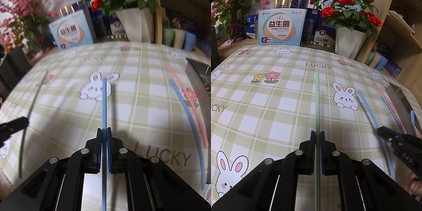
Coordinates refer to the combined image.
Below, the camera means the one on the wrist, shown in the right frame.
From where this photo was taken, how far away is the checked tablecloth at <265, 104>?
18.9 centimetres
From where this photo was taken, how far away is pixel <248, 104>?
17.8 centimetres
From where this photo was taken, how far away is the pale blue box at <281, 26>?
39.5 centimetres
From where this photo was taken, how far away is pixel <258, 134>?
14.7 centimetres
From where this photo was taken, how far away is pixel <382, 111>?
25.7 centimetres
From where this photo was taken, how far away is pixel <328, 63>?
36.6 centimetres
